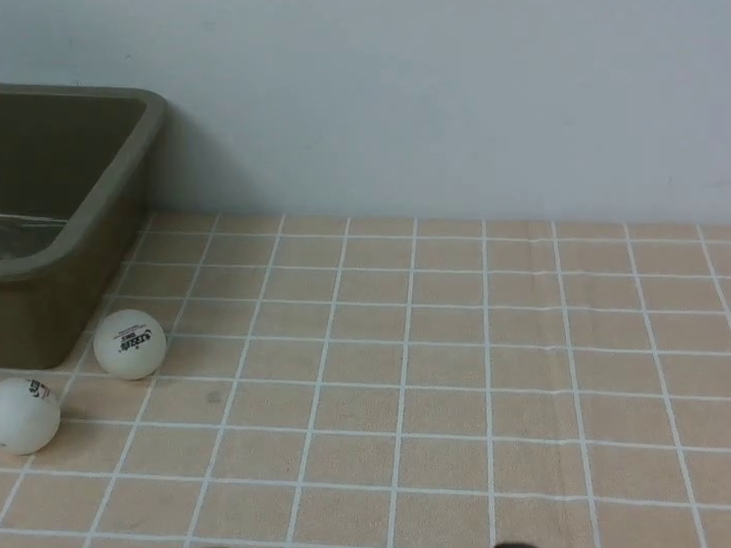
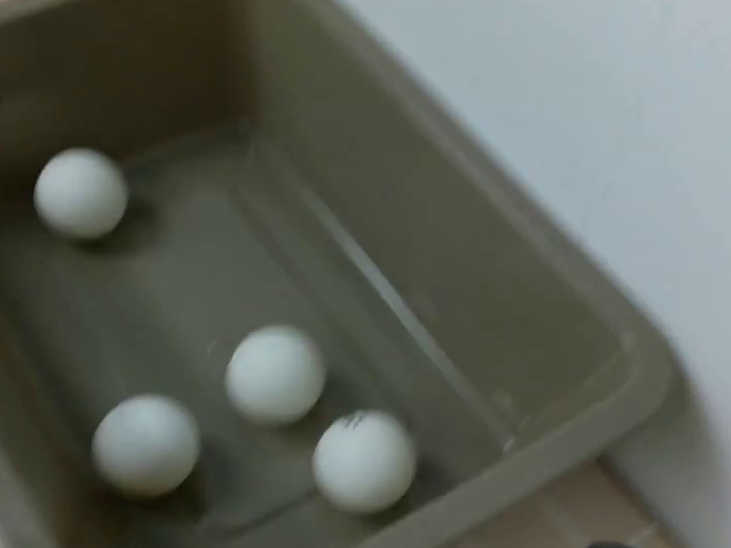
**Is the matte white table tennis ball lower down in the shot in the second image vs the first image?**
no

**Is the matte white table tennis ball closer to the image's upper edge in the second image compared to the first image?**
yes

